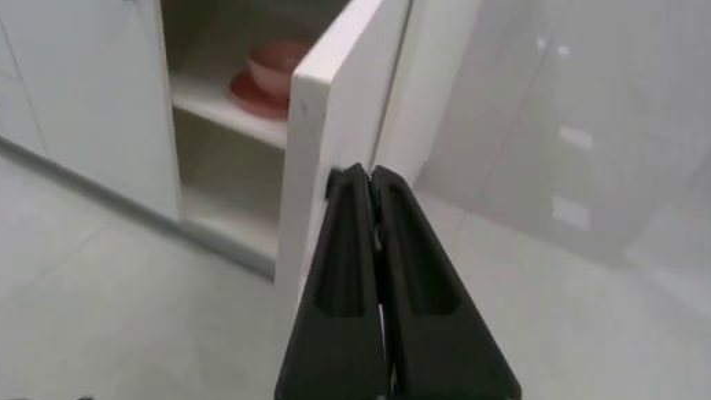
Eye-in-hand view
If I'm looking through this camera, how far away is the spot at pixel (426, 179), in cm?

about 143.9 cm

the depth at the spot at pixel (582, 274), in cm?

about 119.5 cm

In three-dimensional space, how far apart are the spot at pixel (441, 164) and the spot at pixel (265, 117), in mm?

about 737 mm

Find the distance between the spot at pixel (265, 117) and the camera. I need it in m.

about 0.785 m

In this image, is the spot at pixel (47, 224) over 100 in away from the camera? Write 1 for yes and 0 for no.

0

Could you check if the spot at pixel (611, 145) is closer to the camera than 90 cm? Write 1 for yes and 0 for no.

0

